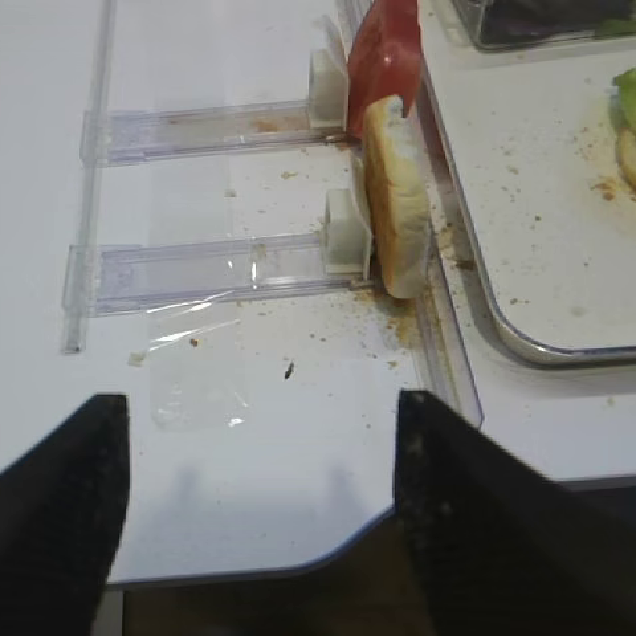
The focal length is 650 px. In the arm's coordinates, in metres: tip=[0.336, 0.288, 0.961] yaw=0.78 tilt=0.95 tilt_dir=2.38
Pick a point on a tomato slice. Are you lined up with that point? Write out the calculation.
Tomato slice: at (382, 60)
Going straight down, the gripper lands at: (276, 580)
Offset right in the picture ≈ 0.060 m
Offset up in the picture ≈ 0.229 m
Picture right, in the arm's axes = (cos(yaw), sin(yaw)) = (cos(0.78), sin(0.78)) = (0.711, 0.703)
Picture up, in the arm's axes = (-sin(yaw), cos(yaw)) = (-0.703, 0.711)
Move = offset right * picture right + offset up * picture up = 0.060 * (0.711, 0.703) + 0.229 * (-0.703, 0.711) = (-0.118, 0.205) m
New position = tip + move = (0.336, 0.288) + (-0.118, 0.205) = (0.218, 0.493) m
Distance to move = sqrt((-0.118)^2 + 0.205^2) = 0.237 m
Lined up (within 0.02 m)? 0.237 >= 0.02, so no
